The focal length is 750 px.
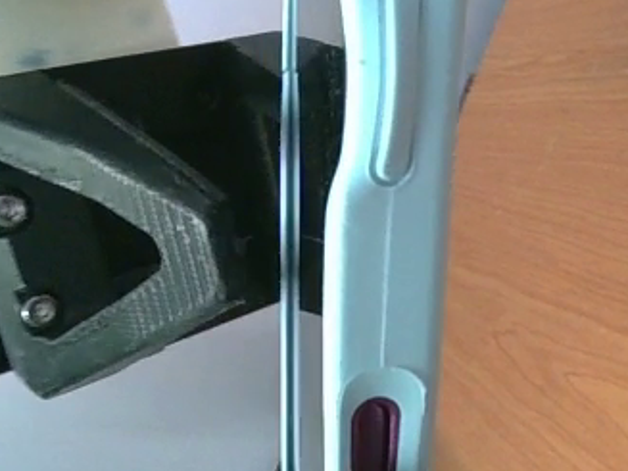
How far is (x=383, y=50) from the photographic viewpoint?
0.200 feet

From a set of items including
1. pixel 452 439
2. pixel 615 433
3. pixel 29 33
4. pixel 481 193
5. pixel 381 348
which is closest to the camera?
pixel 381 348

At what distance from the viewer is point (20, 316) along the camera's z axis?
15.3cm

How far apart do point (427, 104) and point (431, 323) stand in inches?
0.78

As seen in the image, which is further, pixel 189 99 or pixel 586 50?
pixel 586 50

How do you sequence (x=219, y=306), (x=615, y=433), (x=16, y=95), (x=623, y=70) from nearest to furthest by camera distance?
(x=219, y=306) < (x=16, y=95) < (x=615, y=433) < (x=623, y=70)

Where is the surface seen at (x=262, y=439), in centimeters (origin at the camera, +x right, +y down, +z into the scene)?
(-5.3, 21.2, 78.0)

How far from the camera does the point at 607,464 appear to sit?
36.4 centimetres

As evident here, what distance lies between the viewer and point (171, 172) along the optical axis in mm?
115

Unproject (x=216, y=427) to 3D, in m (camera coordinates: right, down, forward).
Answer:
(-0.098, 0.195, 0.765)

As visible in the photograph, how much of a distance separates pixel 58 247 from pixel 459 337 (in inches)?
16.71

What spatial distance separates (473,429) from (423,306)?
0.45 meters

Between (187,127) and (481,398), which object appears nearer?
(187,127)

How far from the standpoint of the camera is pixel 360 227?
0.07 meters

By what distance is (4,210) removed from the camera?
147 mm

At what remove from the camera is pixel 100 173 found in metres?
0.12

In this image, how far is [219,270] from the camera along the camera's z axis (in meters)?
0.11

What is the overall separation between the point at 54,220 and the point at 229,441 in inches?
25.93

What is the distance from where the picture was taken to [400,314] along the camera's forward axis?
0.07m

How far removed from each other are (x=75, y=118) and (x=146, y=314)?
3.7 cm

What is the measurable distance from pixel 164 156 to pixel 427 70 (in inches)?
2.65

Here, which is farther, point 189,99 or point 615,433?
point 615,433

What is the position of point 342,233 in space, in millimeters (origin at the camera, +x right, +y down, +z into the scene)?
(3, 0, 66)
